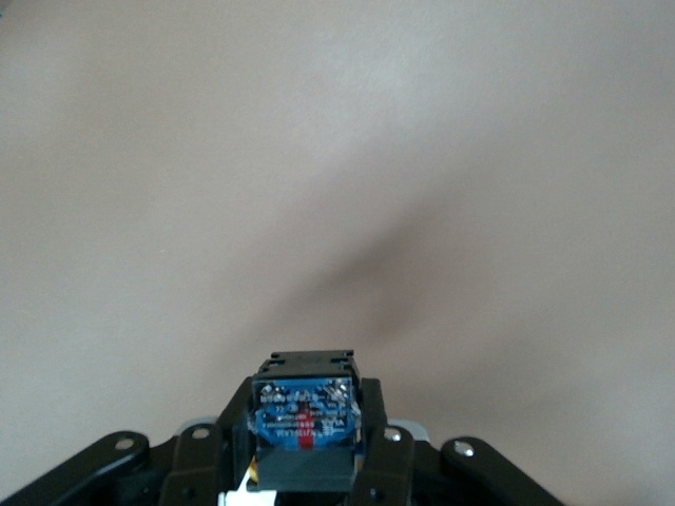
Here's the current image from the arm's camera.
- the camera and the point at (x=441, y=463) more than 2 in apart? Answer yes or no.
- Yes
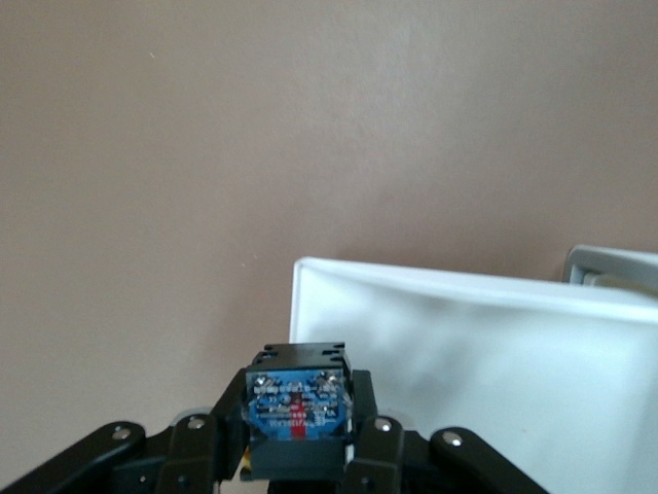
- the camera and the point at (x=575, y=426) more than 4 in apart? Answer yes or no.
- Yes
